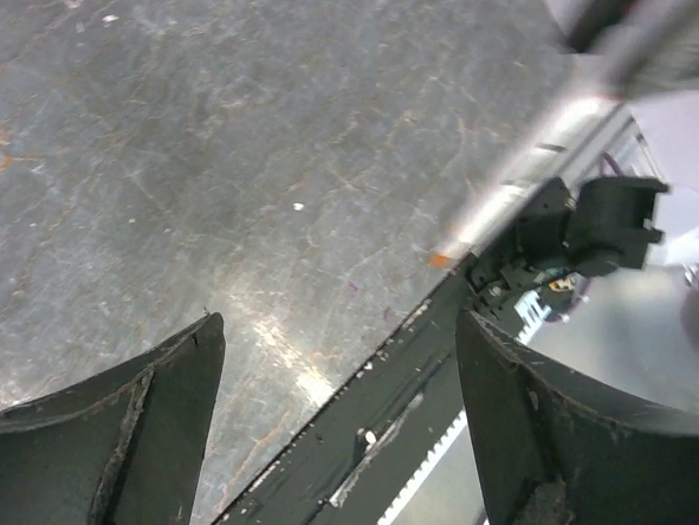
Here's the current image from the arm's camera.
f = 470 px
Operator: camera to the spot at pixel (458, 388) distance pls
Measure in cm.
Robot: Roughly 47.3 cm from the viewpoint.
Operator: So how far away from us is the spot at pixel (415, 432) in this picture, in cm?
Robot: The depth is 44.4 cm.
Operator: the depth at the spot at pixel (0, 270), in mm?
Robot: I'd estimate 303 mm.
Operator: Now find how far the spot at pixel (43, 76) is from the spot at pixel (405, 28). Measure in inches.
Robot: Roughly 13.4 in in a straight line.
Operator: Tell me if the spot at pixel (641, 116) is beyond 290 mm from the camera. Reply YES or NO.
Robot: YES
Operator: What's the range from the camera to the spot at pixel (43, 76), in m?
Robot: Around 0.325 m.
